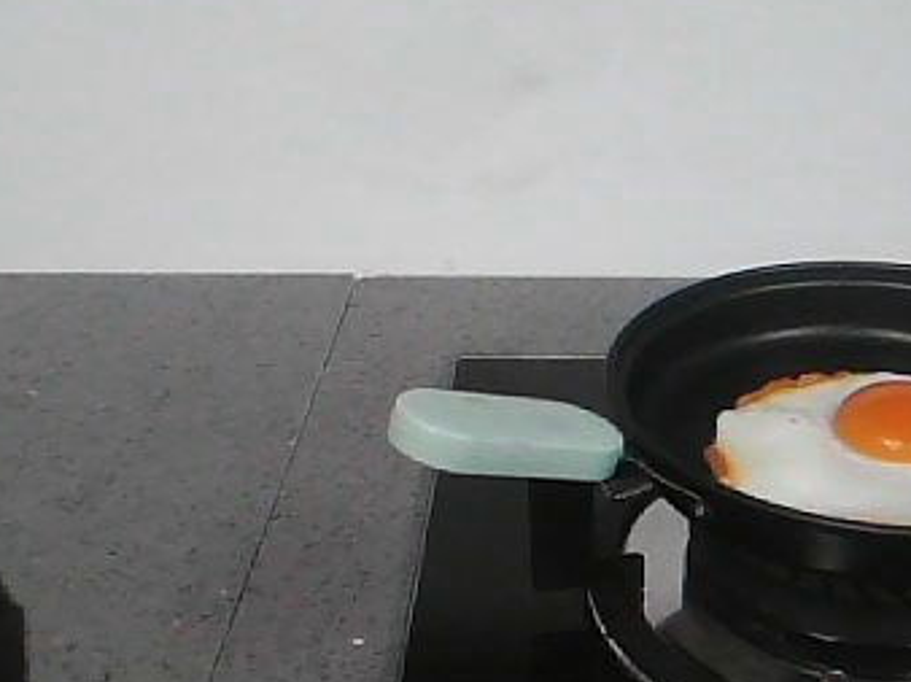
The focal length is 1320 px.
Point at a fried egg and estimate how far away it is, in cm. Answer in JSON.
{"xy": [869, 448], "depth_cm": 39.2}
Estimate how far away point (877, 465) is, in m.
0.388
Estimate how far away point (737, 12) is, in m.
0.624
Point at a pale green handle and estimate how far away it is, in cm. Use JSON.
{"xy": [486, 435], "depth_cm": 32.4}
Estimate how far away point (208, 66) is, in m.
0.642
